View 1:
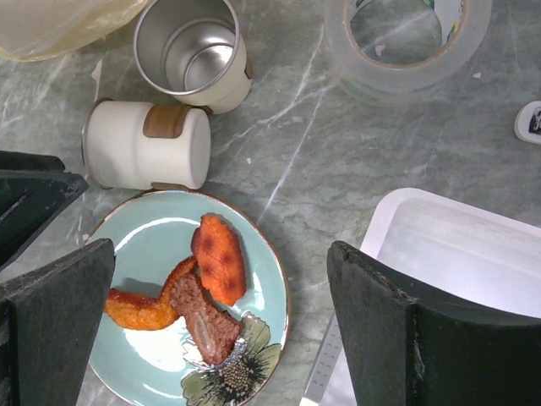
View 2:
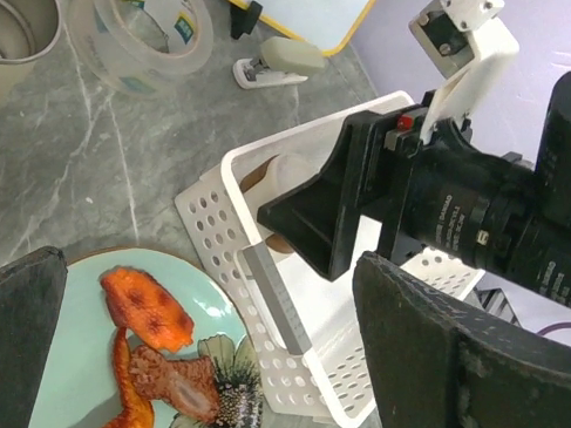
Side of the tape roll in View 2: left.
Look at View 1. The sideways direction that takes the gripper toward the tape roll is right.
